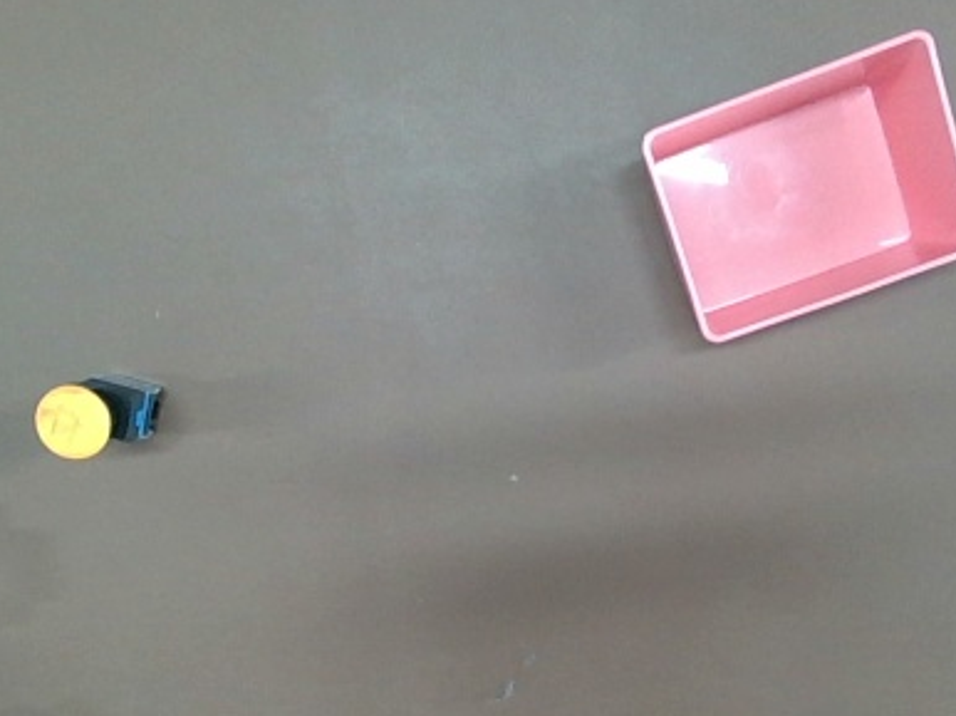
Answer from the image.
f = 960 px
What's the distance to the pink box near 818,189 from the camera position? A rough figure will do. 53 cm.
Is the breadth of the yellow button near 75,419 smaller than 2 cm? No.
Say how far the yellow button near 75,419 is from the pink box near 818,189. A rough figure will do. 42 cm.
